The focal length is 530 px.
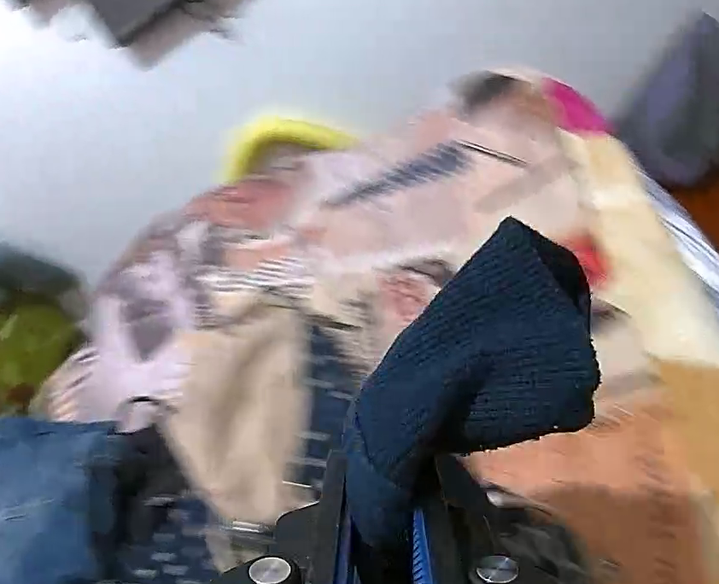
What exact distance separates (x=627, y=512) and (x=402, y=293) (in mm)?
350

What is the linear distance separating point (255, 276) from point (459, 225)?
0.883ft

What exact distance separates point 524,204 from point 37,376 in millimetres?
1538

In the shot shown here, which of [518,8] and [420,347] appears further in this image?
[518,8]

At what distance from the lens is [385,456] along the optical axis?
0.311 ft

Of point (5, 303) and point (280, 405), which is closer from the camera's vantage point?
point (280, 405)

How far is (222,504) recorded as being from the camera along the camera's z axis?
341mm

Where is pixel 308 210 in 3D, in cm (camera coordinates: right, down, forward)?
(-6.9, -11.2, 71.0)

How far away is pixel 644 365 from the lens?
310mm

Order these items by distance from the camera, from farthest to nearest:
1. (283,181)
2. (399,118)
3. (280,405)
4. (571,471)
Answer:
1. (399,118)
2. (283,181)
3. (280,405)
4. (571,471)

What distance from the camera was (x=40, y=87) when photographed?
1.240 meters

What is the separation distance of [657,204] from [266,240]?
51.9 centimetres

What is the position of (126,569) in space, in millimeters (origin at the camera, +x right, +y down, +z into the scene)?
(-196, 224, 360)

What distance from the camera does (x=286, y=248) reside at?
2.269 ft

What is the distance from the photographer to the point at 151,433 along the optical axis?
1.856 feet

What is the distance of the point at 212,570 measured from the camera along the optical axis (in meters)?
0.342

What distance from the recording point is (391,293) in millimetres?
545

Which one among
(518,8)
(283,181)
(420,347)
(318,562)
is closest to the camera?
(318,562)

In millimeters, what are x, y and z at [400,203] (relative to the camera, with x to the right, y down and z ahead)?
(50, -109, 641)

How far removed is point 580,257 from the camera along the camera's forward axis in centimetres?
48.9

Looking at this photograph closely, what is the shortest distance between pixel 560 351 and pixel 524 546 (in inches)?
6.13

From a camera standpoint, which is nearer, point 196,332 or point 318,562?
point 318,562
